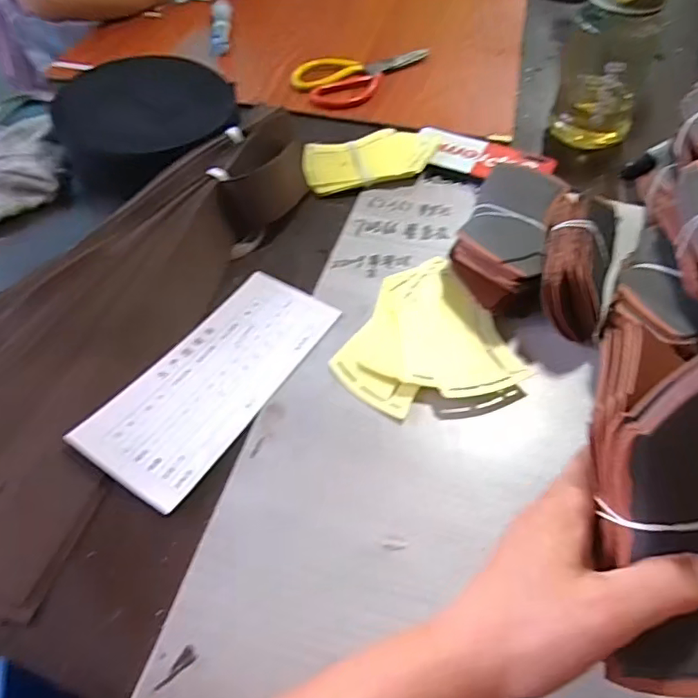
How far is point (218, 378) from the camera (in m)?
0.419
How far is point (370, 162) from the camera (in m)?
0.588
